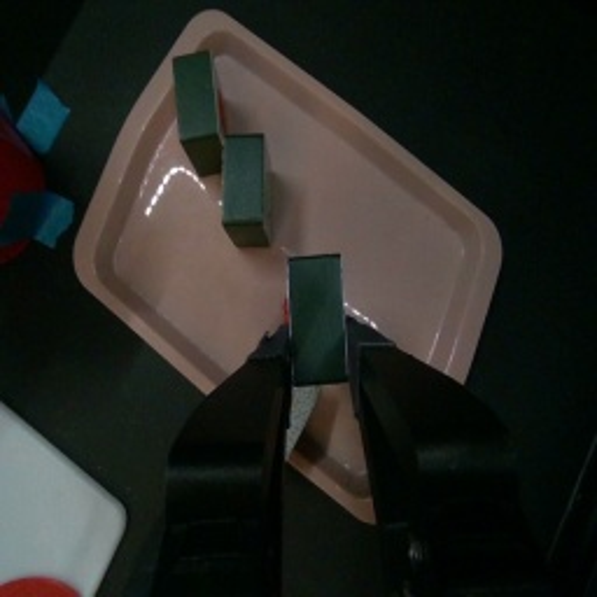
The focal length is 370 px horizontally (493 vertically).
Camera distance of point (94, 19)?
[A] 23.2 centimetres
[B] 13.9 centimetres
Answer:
[A] 23.2 centimetres
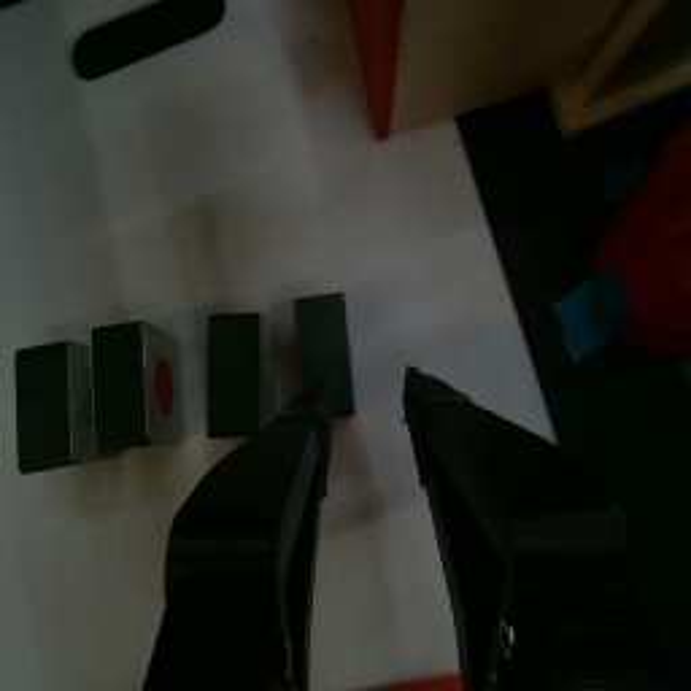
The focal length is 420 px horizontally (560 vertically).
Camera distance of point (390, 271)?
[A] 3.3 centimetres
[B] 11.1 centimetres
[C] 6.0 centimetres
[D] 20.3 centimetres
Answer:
[D] 20.3 centimetres
